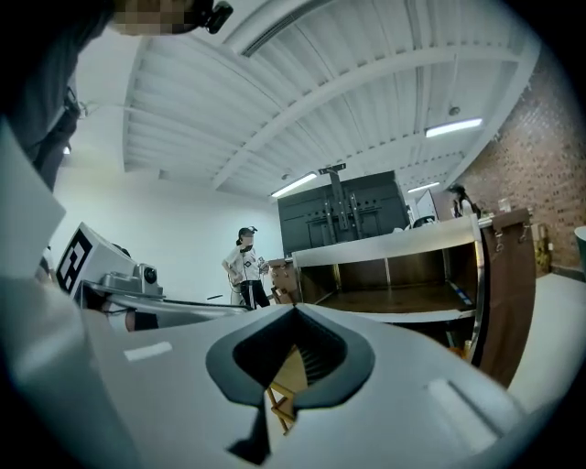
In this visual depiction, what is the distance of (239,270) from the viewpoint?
67.10 inches

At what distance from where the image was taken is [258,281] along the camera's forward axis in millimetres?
1803

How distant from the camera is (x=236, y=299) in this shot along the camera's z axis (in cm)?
163.7

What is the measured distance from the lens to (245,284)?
1.689 metres

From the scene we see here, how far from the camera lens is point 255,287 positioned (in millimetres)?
1770

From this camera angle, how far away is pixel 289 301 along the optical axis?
699 mm

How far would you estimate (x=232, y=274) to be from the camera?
66.41 inches

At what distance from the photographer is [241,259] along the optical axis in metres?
1.750
